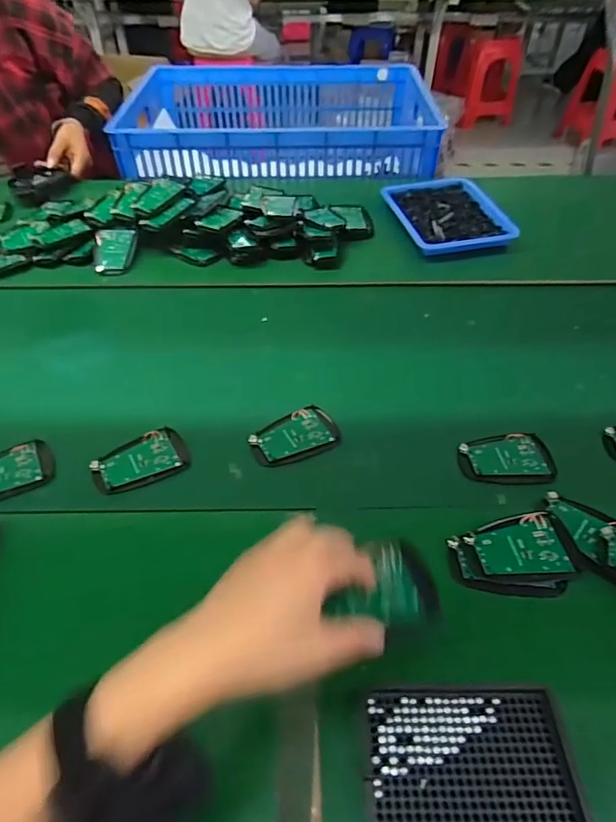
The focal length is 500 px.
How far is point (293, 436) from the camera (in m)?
0.561
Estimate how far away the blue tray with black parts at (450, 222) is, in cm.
87.5
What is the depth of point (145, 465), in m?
0.537
